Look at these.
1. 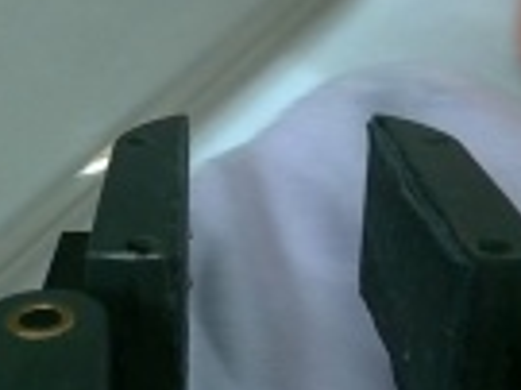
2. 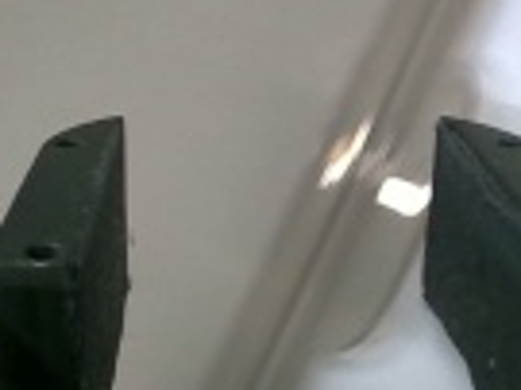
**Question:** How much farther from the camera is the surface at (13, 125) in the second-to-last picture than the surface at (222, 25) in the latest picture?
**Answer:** 0.027 m.

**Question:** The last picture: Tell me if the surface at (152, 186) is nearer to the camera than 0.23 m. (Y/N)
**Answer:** Y.

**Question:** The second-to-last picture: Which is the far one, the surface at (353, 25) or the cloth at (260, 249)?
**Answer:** The surface at (353, 25).

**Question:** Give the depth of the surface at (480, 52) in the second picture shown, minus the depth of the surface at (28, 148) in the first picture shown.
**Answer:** -0.055 m.

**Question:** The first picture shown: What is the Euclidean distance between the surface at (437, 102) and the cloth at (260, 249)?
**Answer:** 0.052 m.

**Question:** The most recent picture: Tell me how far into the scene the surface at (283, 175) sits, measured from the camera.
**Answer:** 0.131 m.

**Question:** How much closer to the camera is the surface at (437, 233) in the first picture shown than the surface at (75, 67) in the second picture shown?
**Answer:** 0.090 m.

